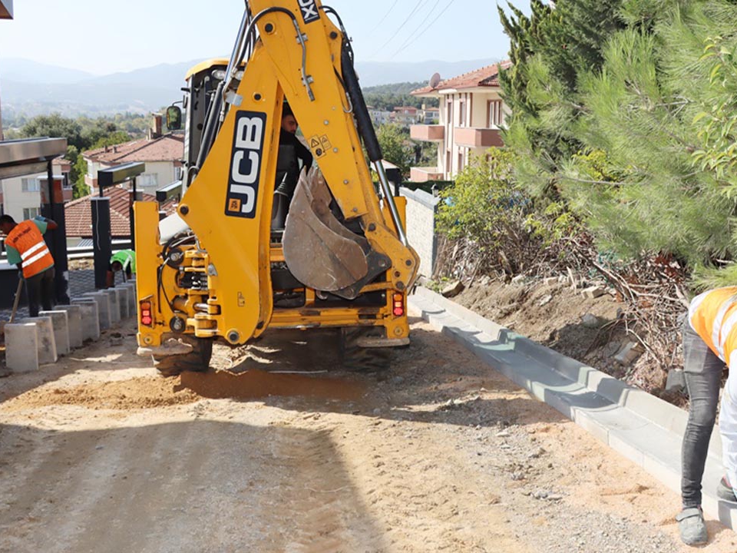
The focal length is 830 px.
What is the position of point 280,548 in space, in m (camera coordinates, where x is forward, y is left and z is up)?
(4.47, 0.47, -1.45)

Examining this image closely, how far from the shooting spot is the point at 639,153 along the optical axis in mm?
5701

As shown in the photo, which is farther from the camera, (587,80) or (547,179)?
(547,179)

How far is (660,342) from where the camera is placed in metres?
7.04

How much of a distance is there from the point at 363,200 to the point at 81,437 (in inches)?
115

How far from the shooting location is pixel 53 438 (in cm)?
648

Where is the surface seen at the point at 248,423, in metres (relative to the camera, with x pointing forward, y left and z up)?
(6.73, 0.96, -1.18)

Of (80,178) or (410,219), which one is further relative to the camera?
(80,178)

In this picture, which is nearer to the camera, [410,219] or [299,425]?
[299,425]

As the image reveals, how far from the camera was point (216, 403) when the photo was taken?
24.1 feet

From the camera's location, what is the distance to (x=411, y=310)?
40.3 feet

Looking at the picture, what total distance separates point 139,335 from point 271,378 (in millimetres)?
1293

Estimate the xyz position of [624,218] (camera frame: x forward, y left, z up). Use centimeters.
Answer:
(628, -196, 45)

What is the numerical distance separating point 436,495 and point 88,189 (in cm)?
7386

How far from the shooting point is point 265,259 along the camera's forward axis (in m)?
7.21

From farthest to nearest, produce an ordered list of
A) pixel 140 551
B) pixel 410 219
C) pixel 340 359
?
1. pixel 410 219
2. pixel 340 359
3. pixel 140 551

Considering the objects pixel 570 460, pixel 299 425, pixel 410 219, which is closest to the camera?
pixel 570 460

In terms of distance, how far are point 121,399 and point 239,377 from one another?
3.51ft

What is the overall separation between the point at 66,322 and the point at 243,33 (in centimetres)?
459

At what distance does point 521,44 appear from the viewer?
1503 centimetres

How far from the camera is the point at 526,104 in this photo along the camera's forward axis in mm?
13301

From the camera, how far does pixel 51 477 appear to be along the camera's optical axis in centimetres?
563

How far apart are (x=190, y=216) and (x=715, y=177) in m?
4.25
